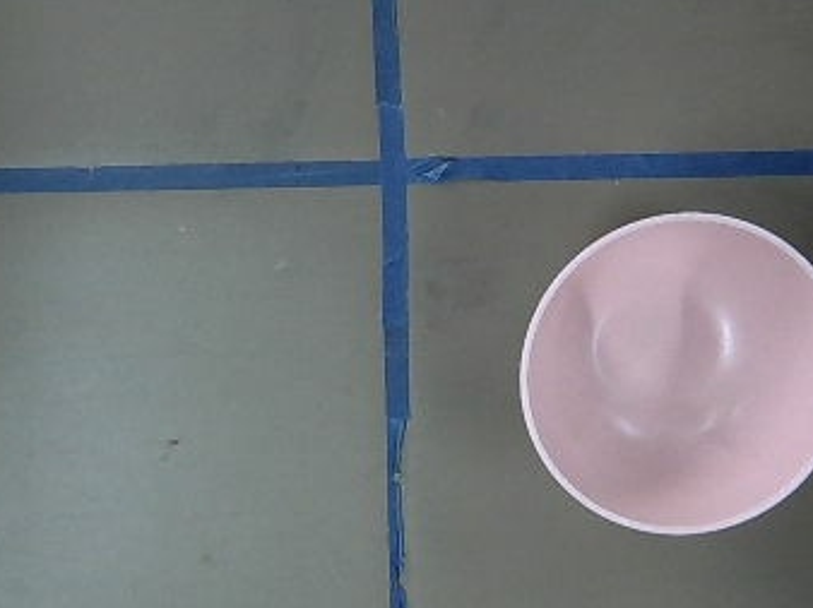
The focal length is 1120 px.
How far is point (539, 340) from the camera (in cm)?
41.4
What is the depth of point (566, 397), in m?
0.436
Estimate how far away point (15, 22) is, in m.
0.425
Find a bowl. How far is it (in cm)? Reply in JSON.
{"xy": [686, 373], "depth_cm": 45.2}
